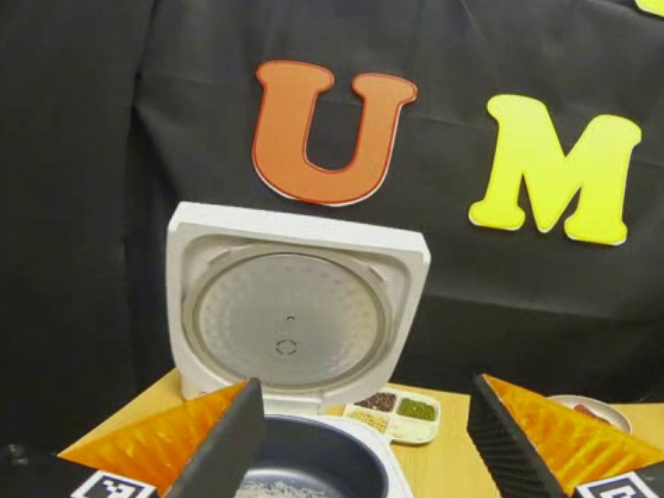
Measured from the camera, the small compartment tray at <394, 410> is 26.8 inches away.
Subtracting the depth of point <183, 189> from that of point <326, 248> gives -18.1 inches.
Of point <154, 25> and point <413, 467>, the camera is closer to point <413, 467>.
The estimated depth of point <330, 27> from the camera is 30.1 inches.
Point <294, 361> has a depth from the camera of 17.2 inches.
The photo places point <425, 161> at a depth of 31.5 inches.
